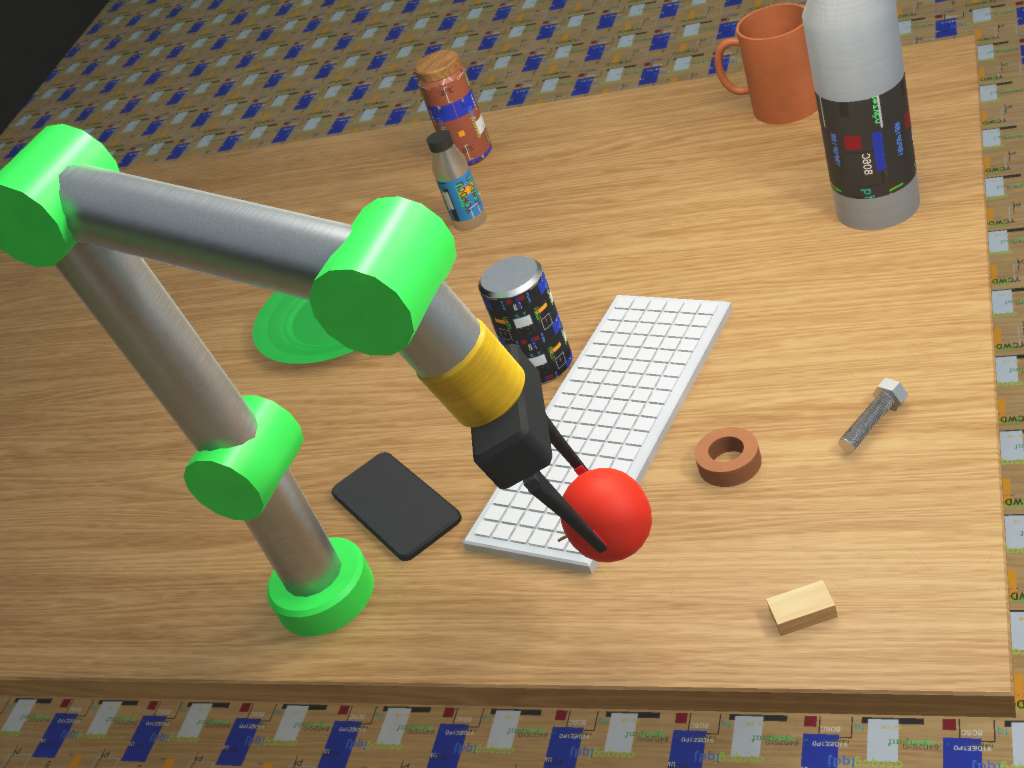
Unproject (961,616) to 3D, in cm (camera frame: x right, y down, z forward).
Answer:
(33.7, 17.4, 97.3)

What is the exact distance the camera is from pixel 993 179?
244.0cm

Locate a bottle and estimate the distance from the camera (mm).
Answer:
[455,182], 1561 mm

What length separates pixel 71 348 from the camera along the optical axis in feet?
5.501

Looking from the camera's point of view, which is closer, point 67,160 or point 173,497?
point 67,160

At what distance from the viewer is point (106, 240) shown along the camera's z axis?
35.25 inches

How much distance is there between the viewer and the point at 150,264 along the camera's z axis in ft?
5.863

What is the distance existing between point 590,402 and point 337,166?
738mm

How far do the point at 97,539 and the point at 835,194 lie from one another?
0.854 metres

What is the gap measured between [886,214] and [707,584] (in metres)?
0.495

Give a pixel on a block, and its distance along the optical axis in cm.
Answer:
(802, 607), 100.5 cm

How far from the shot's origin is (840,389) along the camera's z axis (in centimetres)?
119.6

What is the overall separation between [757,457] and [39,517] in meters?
0.785

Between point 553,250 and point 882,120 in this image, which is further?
point 553,250

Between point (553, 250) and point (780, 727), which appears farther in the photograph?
point (780, 727)

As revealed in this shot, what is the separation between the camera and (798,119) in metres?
1.568

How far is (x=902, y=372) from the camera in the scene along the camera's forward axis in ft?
3.900

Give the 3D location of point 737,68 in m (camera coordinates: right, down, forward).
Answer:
(0.530, -0.742, 3.056)

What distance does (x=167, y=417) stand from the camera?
1.491 meters
